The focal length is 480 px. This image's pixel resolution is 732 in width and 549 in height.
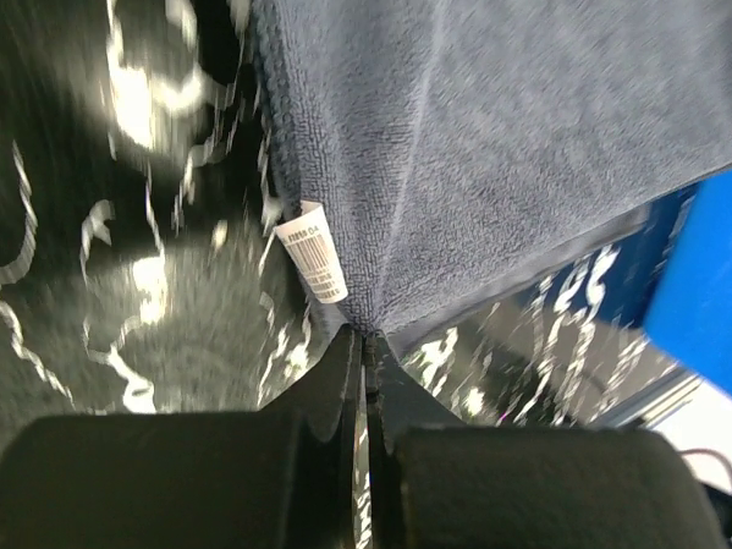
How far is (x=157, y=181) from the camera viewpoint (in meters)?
0.150

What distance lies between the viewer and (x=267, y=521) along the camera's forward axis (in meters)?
0.032

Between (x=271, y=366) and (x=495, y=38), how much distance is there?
0.166 metres

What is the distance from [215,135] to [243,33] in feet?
0.105

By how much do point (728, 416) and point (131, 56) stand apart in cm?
90.6

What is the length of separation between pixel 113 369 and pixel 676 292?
449 mm

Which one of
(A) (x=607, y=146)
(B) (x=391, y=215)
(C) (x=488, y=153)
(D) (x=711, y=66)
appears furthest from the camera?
(D) (x=711, y=66)

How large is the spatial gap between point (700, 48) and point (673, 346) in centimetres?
28.0

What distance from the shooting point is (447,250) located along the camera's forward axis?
0.191 m

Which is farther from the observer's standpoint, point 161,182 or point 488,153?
point 488,153

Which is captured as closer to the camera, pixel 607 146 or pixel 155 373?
pixel 155 373

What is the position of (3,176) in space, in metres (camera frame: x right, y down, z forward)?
(-0.096, -0.026, 0.126)

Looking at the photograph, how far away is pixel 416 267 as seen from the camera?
0.600ft

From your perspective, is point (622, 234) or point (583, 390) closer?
point (622, 234)

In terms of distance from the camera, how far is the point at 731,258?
1.242 feet

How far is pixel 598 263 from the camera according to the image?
0.354 metres

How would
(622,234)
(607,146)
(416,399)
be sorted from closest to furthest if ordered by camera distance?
1. (416,399)
2. (607,146)
3. (622,234)

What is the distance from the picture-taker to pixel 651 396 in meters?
0.604

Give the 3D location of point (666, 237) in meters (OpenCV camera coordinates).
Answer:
(0.265, -0.032, 0.413)

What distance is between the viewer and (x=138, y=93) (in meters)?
0.137

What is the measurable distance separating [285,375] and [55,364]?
0.090 metres

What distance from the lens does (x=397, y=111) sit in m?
0.171

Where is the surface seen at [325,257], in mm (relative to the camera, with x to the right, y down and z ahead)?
(-12, -5, 143)
